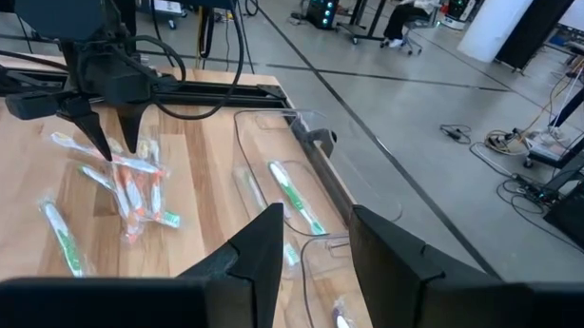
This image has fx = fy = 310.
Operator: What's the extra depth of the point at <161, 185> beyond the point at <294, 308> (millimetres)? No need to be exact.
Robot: 79
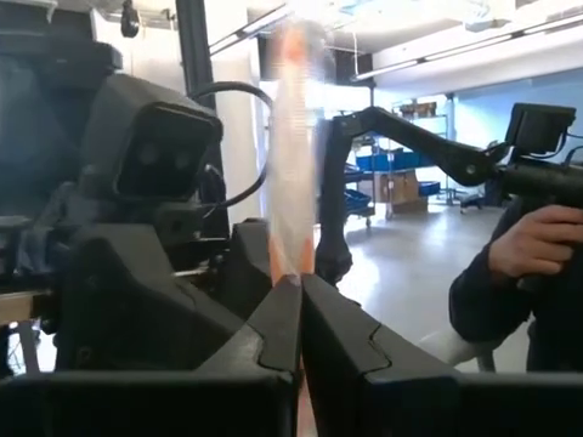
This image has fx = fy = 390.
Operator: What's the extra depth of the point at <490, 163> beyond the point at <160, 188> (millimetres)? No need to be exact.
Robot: 300
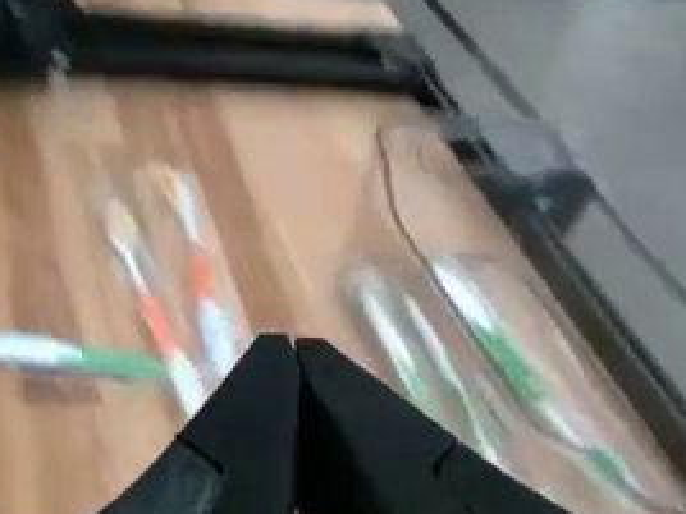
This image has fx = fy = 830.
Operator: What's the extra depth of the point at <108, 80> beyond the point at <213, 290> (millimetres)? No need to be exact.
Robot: 121
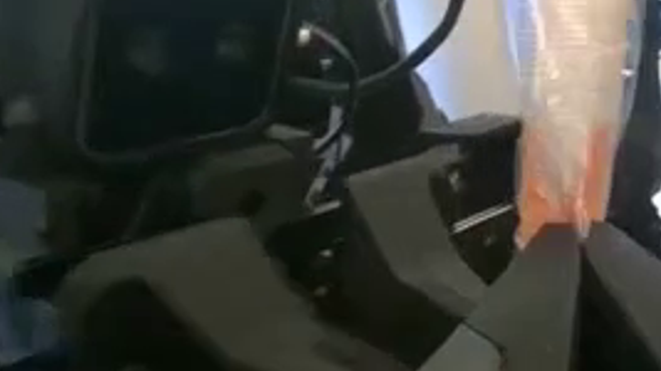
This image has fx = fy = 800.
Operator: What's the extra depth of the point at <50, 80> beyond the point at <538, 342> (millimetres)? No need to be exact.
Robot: 98
